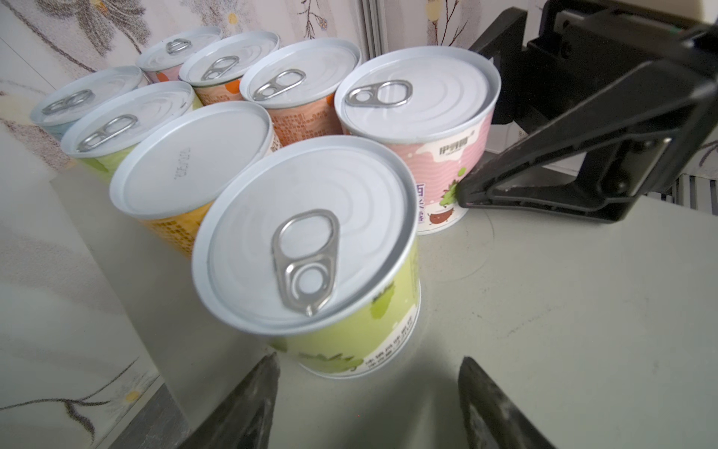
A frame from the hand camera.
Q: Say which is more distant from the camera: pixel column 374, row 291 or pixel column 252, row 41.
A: I think pixel column 252, row 41.
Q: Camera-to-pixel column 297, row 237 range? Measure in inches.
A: 3.1 inches or so.
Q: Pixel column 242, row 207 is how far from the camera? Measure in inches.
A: Roughly 3.6 inches from the viewpoint.
